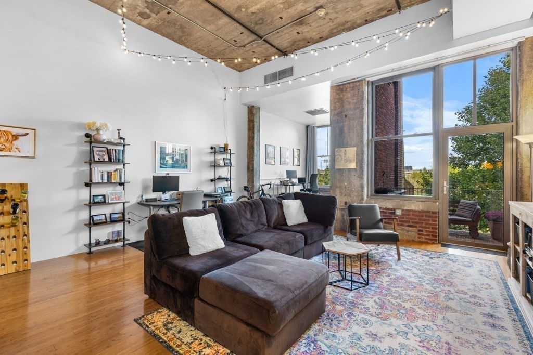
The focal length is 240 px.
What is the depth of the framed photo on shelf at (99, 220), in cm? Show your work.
Opposite edges: (91, 220), (106, 218)
True span ≈ 26.4 cm
Apparent span = √((106 − 91)² + (220 − 218)²) = 15 px
Depth = focal length × true span ÷ apparent span = 240 × 26.4 ÷ 15 = 422.4 cm
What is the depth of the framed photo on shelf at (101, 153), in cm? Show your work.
Opposite edges: (92, 153), (108, 154)
True span ≈ 25.1 cm
Apparent span = √((108 − 92)² + (154 − 153)²) = 16 px
Depth = focal length × true span ÷ apparent span = 240 × 25.1 ÷ 16 = 376.5 cm
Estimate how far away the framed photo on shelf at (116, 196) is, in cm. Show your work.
Opposite edges: (108, 196), (125, 196)
True span ≈ 29.9 cm
Apparent span = 125 − 108 = 17 px
Depth = focal length × true span ÷ apparent span = 240 × 29.9 ÷ 17 = 422.1 cm
